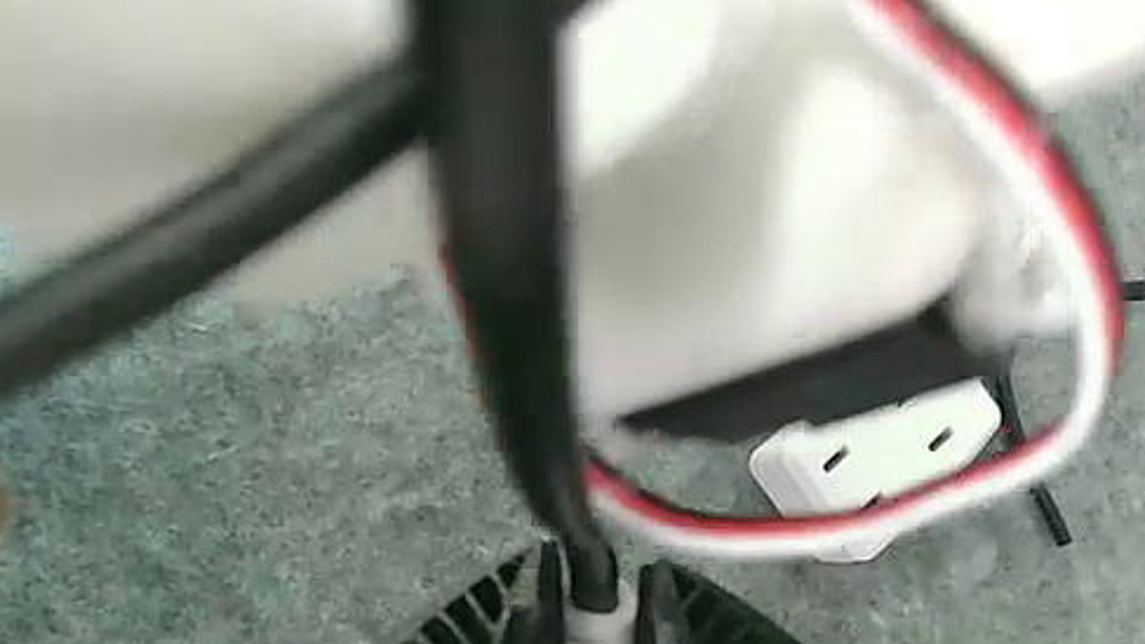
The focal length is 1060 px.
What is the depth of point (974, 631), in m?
0.237
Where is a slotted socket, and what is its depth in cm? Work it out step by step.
Pixel: (878, 461)
Opposite edges: (761, 483), (998, 424)
Size in the image = sqrt((998 - 761)^2 + (483 - 424)^2) = 244 px
Actual size ≈ 5.2 cm
Distance from the camera = focal length * actual size / size in the image = 1060 * 5.2 / 244 = 22.6 cm
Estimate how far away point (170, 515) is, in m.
0.211
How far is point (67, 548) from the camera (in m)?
0.206
